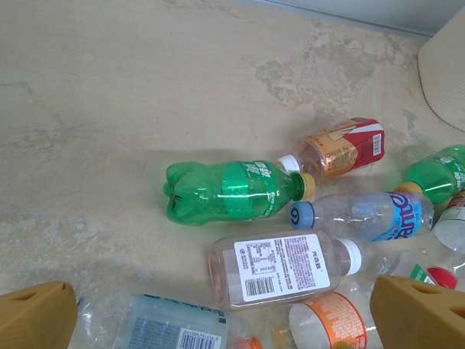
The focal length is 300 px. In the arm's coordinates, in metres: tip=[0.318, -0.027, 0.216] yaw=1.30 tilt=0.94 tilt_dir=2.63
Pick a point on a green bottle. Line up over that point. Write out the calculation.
Green bottle: at (228, 191)
Where the gripper would land: (157, 309)
Offset right in the picture ≈ 0.056 m
Offset up in the picture ≈ 0.101 m
Picture right, in the arm's axes = (cos(yaw), sin(yaw)) = (cos(1.30), sin(1.30)) = (0.267, 0.964)
Picture up, in the arm's axes = (-sin(yaw), cos(yaw)) = (-0.964, 0.267)
Move = offset right × picture right + offset up × picture up = 0.056 × (0.267, 0.964) + 0.101 × (-0.964, 0.267) = (-0.082, 0.081) m
Target = tip + move = (0.318, -0.027) + (-0.082, 0.081) = (0.236, 0.054) m
Distance to move = √((-0.082)² + 0.081²) = 0.115 m
Lined up already (within 0.02 m)? 0.115 ≥ 0.02, so no
